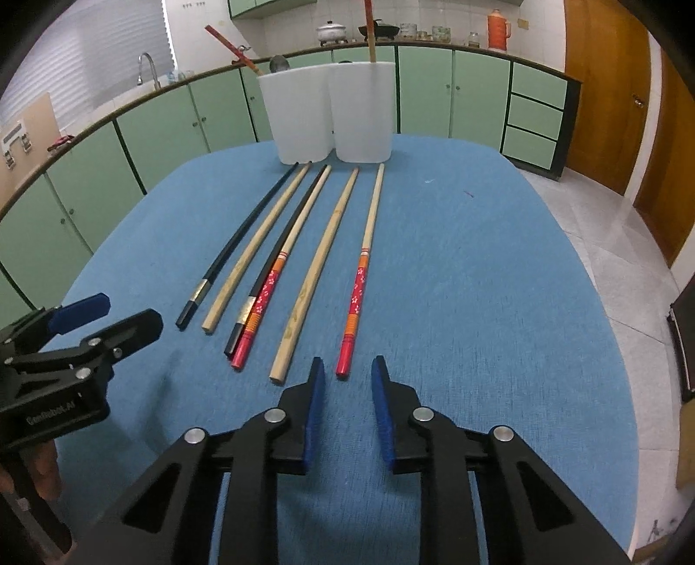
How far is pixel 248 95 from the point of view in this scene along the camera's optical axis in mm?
1395

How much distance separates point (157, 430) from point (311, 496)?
96 millimetres

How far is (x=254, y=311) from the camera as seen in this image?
0.155 meters

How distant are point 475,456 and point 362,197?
0.727ft

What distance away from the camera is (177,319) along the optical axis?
0.514 ft

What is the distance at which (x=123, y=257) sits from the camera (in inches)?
8.95

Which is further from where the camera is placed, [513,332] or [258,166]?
[258,166]

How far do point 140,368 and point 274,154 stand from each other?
330 mm

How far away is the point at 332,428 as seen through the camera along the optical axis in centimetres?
11.2

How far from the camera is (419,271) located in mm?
169

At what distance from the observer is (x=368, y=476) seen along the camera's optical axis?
0.314 ft

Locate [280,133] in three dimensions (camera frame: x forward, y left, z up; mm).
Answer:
(269, 81, 194)

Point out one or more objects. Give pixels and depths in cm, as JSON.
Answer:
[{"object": "red-handled flowered chopstick", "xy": [358, 278], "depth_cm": 16.5}, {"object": "twin white plastic utensil holders", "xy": [329, 117], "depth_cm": 25.6}, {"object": "thin black chopstick", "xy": [229, 249], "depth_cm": 20.2}, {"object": "blue felt mat", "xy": [478, 270], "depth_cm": 16.5}, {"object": "pale bamboo chopstick", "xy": [313, 273], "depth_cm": 16.9}]

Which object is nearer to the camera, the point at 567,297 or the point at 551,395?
the point at 551,395

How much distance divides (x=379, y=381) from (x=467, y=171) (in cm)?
27.3

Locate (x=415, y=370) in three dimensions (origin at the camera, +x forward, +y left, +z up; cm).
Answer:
(12.6, -3.4, -3.7)

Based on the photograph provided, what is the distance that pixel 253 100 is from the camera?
146.1cm

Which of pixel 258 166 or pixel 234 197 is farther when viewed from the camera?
pixel 258 166
